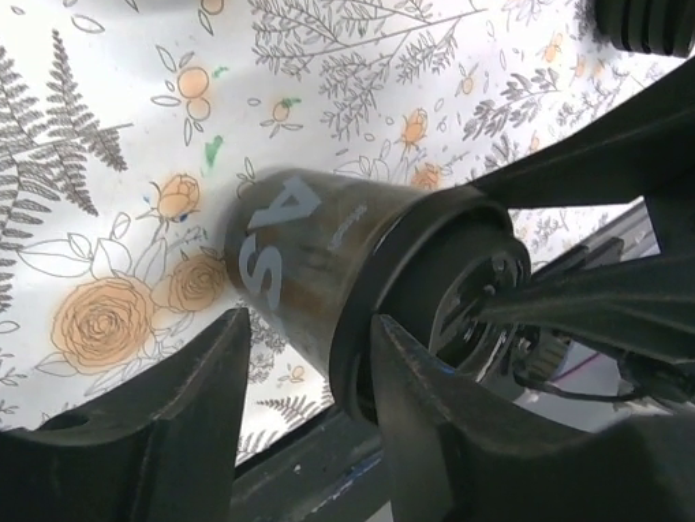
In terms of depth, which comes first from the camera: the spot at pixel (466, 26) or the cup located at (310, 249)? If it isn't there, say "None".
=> cup located at (310, 249)
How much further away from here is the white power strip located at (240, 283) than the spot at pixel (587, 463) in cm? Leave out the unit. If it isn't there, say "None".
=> None
